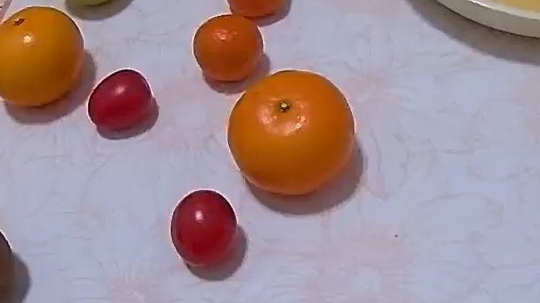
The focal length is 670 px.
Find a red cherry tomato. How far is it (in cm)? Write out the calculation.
Position in the image: (206, 226)
Edge pixels: (204, 191), (204, 266)
Size in pixels = 266 - 191 = 75 px
True size ~ 3.2 cm
Distance = focal length * true size / size in pixels = 670 * 3.2 / 75 = 28.6 cm
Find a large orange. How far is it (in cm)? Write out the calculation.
Position in the image: (290, 130)
Edge pixels: (235, 161), (347, 105)
Size in pixels = sqrt((347 - 235)**2 + (161 - 105)**2) = 125 px
True size ~ 5.6 cm
Distance = focal length * true size / size in pixels = 670 * 5.6 / 125 = 30.0 cm
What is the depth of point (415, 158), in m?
0.329
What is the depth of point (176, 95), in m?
0.350
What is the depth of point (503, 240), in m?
0.303
